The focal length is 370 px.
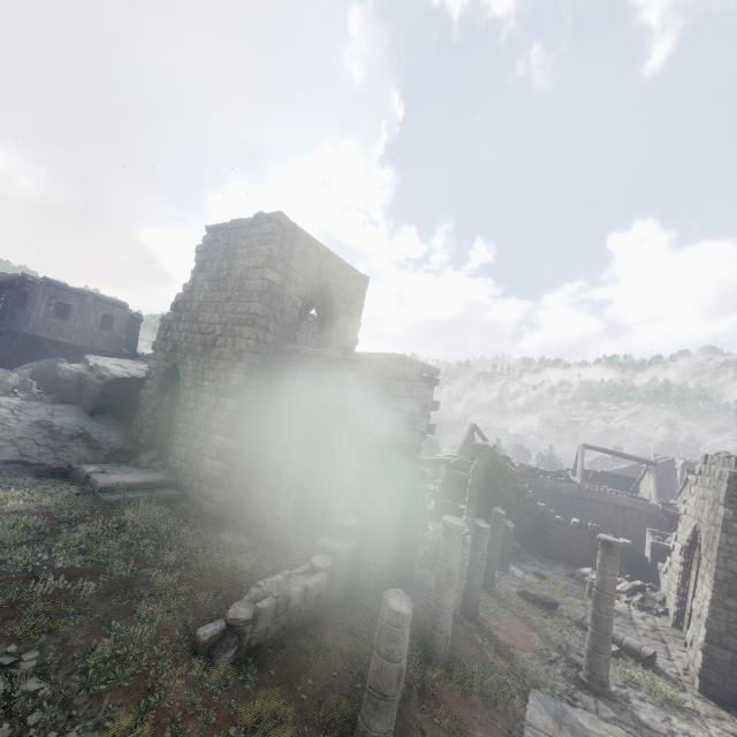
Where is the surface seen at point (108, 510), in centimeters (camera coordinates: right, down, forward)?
(-720, 394, 1022)

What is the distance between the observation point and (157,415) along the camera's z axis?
1471cm

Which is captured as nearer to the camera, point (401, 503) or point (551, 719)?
point (551, 719)

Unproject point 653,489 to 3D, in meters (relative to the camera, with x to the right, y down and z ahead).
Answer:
(20.16, 8.59, 26.06)

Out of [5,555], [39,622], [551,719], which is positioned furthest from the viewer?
[551,719]

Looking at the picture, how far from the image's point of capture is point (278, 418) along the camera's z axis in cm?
1250

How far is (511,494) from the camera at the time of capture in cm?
2295

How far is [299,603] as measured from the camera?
7750mm

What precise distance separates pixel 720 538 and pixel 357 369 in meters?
12.0

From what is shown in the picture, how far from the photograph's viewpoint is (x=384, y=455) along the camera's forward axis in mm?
10125

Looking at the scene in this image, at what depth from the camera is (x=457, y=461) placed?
30.7 metres

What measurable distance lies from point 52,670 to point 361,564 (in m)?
6.47

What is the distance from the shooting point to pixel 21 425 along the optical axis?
40.4 feet

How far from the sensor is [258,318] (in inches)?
492

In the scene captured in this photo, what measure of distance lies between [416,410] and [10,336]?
23.7 meters

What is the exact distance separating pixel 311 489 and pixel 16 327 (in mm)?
18608

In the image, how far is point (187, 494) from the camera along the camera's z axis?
1248cm

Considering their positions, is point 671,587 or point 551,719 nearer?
point 551,719

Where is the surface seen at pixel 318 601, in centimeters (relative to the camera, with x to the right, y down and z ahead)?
(-117, 544, 860)

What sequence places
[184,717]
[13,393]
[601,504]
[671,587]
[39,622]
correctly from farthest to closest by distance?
[601,504] → [671,587] → [13,393] → [39,622] → [184,717]

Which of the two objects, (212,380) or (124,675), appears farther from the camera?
(212,380)

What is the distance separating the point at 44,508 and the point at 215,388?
5332 mm

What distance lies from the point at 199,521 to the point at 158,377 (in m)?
6.25
